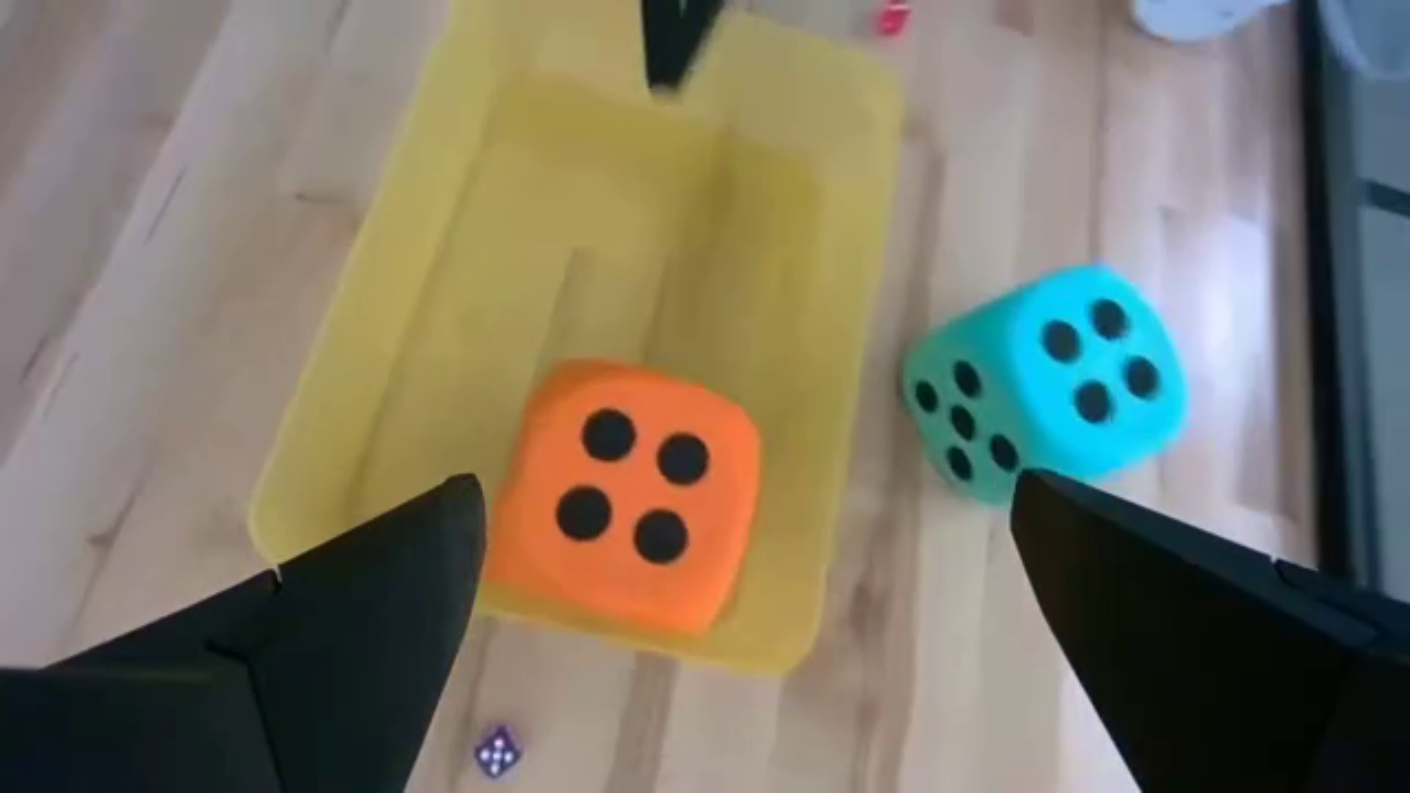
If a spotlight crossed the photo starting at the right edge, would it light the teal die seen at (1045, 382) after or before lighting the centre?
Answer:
Before.
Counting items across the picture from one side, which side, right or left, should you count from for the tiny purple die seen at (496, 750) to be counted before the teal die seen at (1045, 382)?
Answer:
Left.
